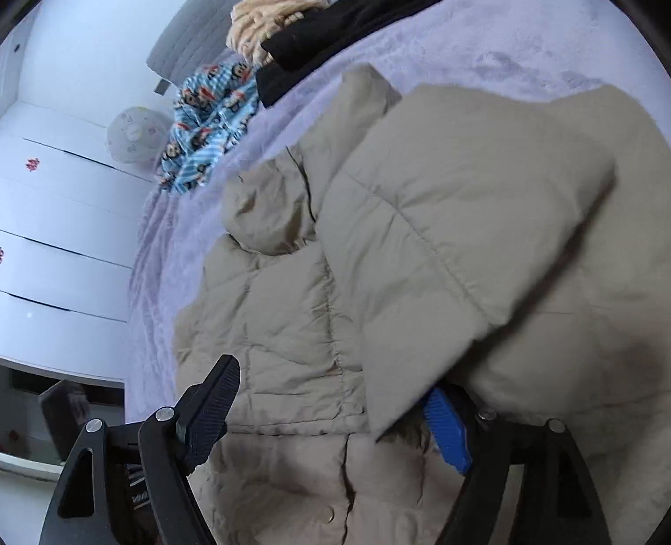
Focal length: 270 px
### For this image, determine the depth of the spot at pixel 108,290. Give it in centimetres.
128.4 cm

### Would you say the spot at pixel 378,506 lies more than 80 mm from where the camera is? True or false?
true

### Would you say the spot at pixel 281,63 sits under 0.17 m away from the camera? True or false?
false

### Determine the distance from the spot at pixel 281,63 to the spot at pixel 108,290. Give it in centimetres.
168.5 cm

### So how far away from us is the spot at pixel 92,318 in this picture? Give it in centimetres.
114.5 cm

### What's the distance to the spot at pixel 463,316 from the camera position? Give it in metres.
0.093 m

